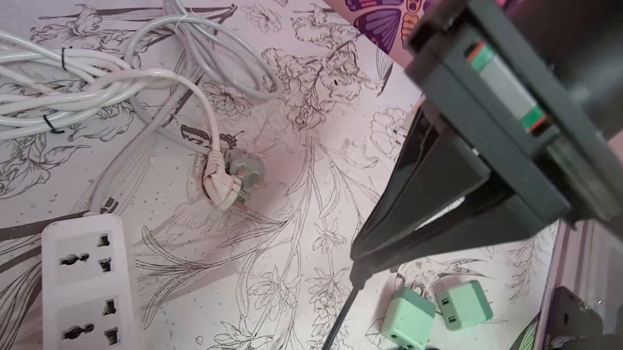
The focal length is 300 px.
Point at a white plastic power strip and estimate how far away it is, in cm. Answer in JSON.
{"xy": [90, 337], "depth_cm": 19.8}
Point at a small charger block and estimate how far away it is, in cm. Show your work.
Position in the image: (410, 315)
Endpoints: (397, 344), (421, 296)
Size in the image = sqrt((421 - 397)^2 + (344 - 296)^2) = 54 px
Physical size: about 5.0 cm
Depth = focal length * physical size / size in the image = 300 * 5.0 / 54 = 27.8 cm
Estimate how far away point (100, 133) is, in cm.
29.2
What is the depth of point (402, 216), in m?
0.120
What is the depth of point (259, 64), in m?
0.385
